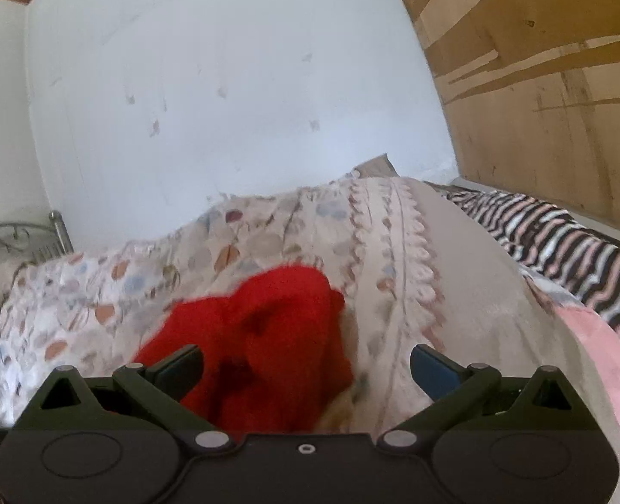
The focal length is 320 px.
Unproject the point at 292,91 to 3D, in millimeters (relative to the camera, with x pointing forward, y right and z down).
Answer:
(1336, -77, -736)

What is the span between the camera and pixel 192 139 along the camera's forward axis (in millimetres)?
1428

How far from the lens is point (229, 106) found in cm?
137.2

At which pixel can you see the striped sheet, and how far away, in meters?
(561, 239), 0.357 meters

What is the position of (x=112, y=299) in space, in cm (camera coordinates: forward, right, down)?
(59.7, -43.0, 9.7)

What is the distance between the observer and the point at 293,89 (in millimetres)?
1335

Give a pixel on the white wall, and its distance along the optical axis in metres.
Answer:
(239, 94), 1.354 metres

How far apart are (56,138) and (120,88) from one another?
1.906 feet

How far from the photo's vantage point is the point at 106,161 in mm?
1477

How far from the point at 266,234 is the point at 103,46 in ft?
5.680

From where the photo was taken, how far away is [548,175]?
662mm

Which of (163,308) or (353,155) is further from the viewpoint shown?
(353,155)

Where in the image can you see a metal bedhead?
(15,235)

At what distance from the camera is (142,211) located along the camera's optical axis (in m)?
1.547

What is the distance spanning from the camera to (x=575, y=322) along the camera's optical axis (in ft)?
0.681

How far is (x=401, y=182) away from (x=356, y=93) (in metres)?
0.822

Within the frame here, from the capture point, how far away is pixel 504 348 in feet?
0.677

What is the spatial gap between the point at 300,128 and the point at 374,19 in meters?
0.665

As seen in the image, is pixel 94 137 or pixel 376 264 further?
pixel 94 137

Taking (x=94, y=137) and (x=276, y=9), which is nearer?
(x=276, y=9)
